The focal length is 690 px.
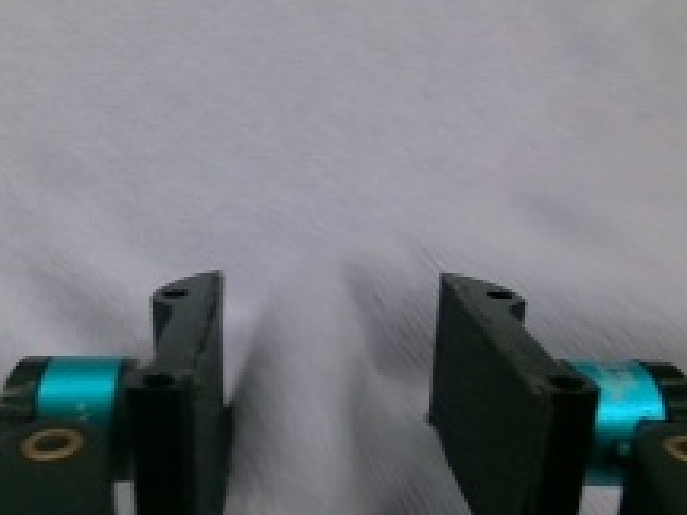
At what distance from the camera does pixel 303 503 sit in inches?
4.56

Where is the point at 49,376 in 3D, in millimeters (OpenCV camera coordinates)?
(-36, 14, 79)

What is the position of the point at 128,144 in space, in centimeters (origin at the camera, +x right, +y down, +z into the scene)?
(-5.6, -2.9, 17.6)

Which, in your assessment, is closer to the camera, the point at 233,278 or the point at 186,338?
the point at 186,338

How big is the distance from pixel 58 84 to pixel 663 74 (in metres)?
0.186

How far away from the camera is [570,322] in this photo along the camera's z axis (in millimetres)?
168

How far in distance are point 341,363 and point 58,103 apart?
0.104 metres

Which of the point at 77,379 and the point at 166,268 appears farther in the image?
the point at 166,268

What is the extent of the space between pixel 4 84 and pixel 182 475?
0.477 feet

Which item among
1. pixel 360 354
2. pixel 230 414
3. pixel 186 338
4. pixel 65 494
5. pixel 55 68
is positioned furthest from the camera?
pixel 55 68

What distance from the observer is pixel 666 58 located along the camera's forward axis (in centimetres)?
24.1

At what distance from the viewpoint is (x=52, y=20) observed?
0.640ft

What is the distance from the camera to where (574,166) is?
20.5 cm

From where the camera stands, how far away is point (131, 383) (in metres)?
0.075

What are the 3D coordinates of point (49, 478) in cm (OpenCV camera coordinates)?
(-2.8, 2.1, 6.2)

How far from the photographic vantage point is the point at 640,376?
88 millimetres

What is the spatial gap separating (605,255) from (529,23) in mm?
92

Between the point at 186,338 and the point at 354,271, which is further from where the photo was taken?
the point at 354,271

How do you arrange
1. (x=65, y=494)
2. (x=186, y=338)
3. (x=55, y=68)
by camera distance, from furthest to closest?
(x=55, y=68), (x=186, y=338), (x=65, y=494)

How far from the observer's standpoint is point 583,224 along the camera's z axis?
0.629ft

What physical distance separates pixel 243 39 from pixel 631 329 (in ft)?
0.433

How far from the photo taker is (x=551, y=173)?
0.202 m

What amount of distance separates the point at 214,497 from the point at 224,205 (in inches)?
3.68
